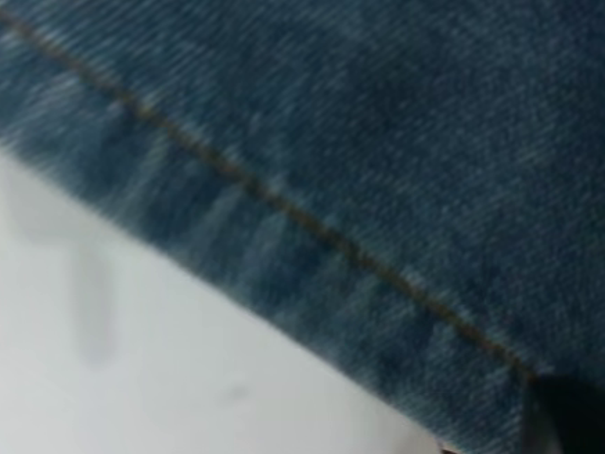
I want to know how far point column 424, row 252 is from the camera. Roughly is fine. 118 millimeters
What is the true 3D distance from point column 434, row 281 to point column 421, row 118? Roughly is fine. 23 millimeters
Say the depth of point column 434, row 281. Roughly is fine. 118 millimeters
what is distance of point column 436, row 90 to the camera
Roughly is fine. 119 millimeters
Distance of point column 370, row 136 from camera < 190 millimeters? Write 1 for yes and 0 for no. 1
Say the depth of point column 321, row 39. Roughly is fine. 116 millimeters
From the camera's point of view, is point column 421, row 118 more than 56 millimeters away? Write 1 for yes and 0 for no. 1
